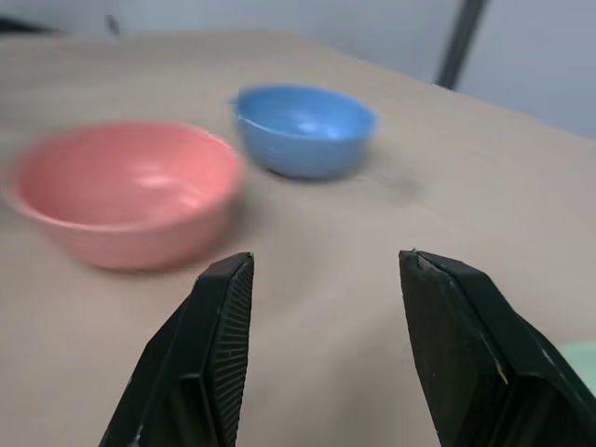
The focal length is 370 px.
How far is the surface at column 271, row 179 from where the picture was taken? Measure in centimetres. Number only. 32.4
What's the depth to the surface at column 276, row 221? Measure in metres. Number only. 0.278
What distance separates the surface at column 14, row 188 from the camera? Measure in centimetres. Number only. 18.8
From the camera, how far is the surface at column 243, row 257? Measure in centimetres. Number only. 9.4
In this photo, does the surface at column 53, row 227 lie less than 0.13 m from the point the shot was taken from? No
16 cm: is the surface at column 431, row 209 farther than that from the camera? Yes
